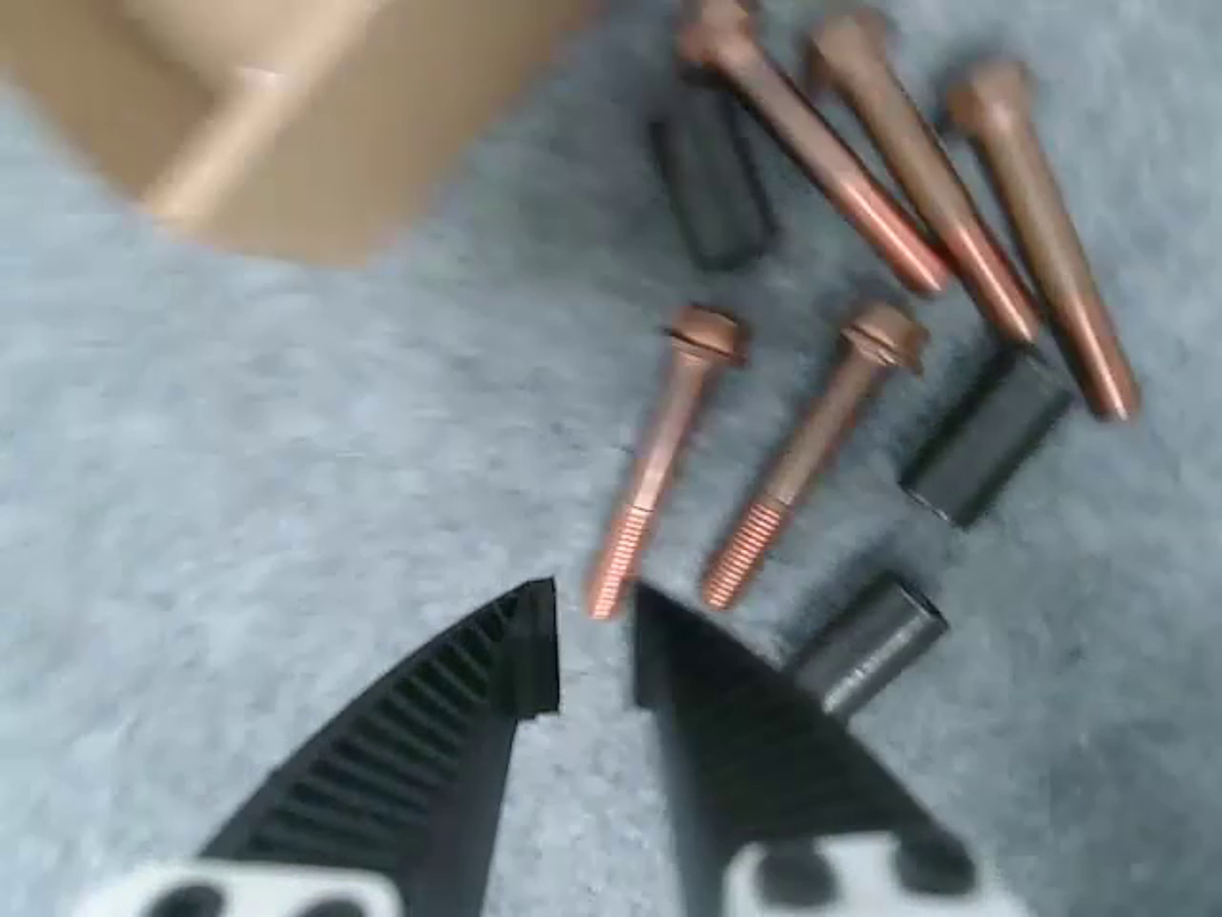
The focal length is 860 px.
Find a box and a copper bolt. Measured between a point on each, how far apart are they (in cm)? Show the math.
Box: pixel (281, 128), depth: about 13.6 cm
Copper bolt: pixel (884, 339), depth: about 17.0 cm
Gap in the image plane: about 11.0 cm
Depth gap = 17.0 - 13.6 = 3.4 cm
Total distance = sqrt(gap in the image plane^2 + depth gap^2) = sqrt(11.0^2 + 3.4^2) = 11.5 cm
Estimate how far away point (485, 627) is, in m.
0.12
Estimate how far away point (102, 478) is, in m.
0.23
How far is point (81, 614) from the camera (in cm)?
23.6
